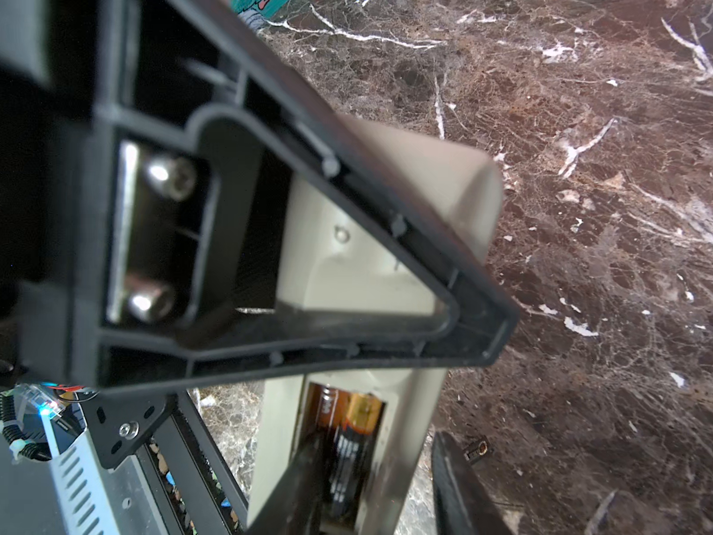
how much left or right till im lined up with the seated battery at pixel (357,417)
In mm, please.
left: 4
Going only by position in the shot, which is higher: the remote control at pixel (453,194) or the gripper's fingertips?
the remote control at pixel (453,194)
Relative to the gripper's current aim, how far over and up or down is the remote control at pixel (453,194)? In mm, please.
right: 17, up: 74
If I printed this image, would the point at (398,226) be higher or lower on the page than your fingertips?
higher
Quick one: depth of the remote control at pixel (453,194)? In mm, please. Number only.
62
